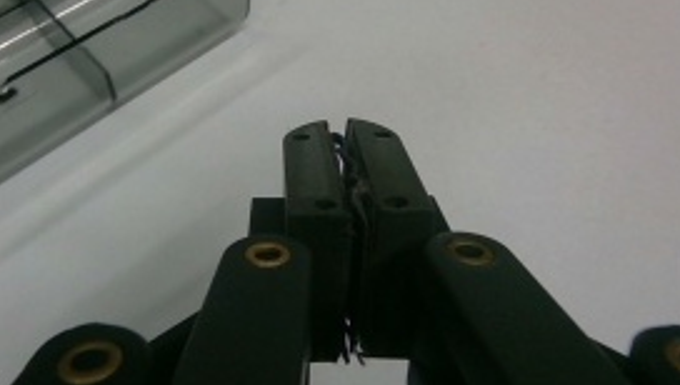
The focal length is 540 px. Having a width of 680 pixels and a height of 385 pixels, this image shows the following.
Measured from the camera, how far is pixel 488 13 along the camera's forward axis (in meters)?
0.239

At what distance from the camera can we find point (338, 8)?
22.7 centimetres

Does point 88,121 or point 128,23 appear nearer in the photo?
point 128,23

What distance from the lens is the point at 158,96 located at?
0.194m

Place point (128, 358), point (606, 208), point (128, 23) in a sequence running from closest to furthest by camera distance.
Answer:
point (128, 358)
point (128, 23)
point (606, 208)

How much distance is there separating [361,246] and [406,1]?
0.590 ft

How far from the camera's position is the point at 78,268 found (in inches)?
6.42

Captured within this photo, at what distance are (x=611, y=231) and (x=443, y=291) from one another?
15.3cm

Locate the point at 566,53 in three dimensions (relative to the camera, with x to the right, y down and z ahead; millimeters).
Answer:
(94, -59, 234)

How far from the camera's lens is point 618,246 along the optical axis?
19.7 cm

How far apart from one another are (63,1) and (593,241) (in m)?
0.215

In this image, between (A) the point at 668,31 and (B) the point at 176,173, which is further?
(A) the point at 668,31

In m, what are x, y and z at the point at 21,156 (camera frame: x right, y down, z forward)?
(-0.104, -0.012, 0.166)

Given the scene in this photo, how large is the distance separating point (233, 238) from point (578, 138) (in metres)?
0.136

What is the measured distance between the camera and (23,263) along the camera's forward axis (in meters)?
0.161

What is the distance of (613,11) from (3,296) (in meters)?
0.267

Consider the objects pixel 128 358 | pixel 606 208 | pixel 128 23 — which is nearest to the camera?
pixel 128 358

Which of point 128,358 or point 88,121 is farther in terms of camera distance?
point 88,121

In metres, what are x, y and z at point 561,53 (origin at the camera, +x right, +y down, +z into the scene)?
(0.092, -0.059, 0.234)

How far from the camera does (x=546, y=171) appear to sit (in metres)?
0.206

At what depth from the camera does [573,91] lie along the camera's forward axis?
22.6cm

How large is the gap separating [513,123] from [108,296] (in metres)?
0.157

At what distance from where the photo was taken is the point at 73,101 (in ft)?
0.541
